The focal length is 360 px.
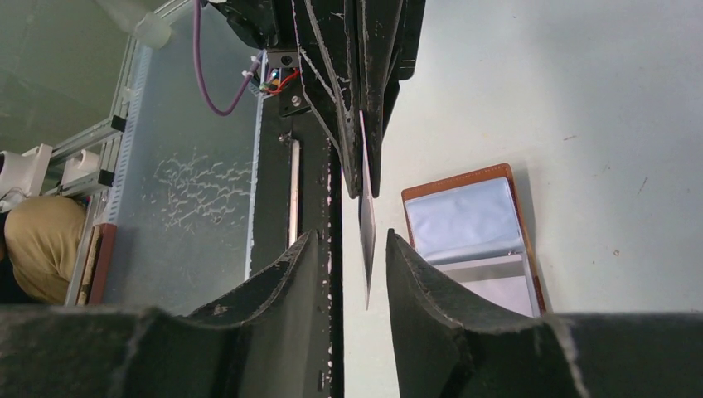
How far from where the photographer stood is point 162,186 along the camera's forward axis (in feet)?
1.98

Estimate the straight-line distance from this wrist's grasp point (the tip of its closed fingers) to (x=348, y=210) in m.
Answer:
0.26

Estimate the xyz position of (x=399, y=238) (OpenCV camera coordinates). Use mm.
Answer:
(17, 15, 135)

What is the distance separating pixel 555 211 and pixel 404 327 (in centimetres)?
27.1

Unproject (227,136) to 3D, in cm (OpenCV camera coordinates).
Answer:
(-19.7, -9.7, 55.4)

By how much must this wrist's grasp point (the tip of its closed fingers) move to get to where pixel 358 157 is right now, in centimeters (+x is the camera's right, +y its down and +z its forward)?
(0.3, -3.3, -0.8)

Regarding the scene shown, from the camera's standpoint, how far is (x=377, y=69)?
13.7 cm

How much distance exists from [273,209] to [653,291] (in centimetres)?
38.4

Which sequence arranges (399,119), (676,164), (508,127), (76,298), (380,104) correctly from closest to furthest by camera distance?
(380,104), (676,164), (508,127), (399,119), (76,298)

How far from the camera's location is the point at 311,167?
454 mm

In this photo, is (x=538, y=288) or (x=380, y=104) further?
(x=538, y=288)

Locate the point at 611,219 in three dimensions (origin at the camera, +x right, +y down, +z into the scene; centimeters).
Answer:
(20.6, 1.6, 28.3)

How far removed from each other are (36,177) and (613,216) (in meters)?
1.08

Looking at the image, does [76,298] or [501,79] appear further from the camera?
[76,298]

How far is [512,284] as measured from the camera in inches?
11.42

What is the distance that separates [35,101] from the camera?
1227 millimetres

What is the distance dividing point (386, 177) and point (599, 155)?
0.20 meters

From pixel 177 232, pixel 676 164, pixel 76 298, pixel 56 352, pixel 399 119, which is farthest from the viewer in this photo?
pixel 76 298

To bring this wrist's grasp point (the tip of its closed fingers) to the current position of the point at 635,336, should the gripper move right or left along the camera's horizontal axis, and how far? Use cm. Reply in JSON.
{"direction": "right", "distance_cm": 2.7}

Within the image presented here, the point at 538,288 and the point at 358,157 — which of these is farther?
the point at 538,288

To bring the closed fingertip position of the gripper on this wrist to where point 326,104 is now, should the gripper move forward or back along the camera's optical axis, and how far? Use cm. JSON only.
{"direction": "forward", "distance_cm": 2.9}

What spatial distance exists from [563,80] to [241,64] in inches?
18.82

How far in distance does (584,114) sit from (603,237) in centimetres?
11.1

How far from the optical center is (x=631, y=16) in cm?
31.9

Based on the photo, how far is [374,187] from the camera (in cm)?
14.4

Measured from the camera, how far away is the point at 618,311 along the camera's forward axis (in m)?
0.27

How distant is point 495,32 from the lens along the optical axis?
38.3cm
